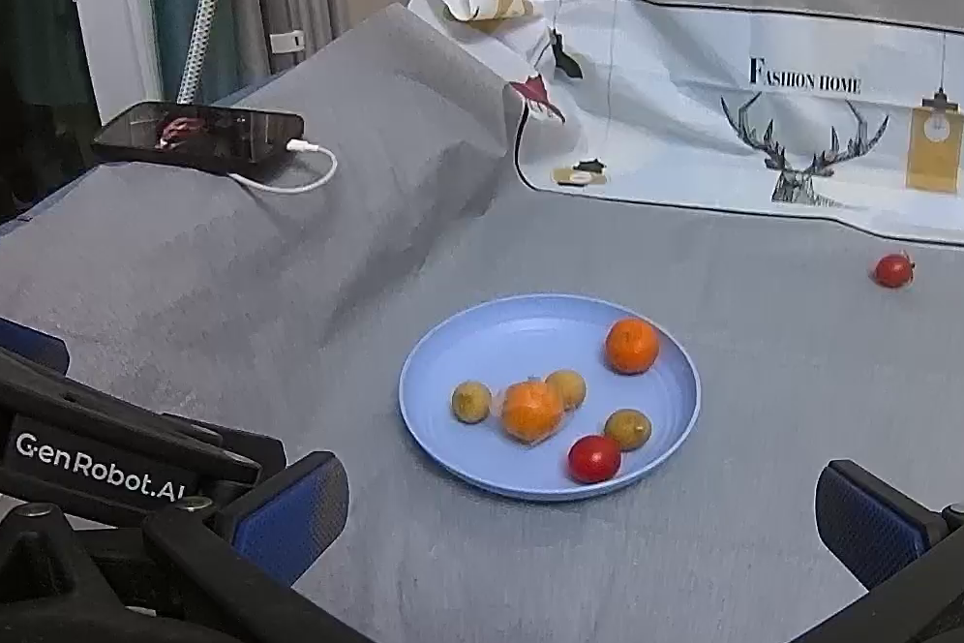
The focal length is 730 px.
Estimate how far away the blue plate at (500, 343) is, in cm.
47.8
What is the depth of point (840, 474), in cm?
11.8
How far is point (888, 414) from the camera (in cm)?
47.6
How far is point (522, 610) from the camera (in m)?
0.355
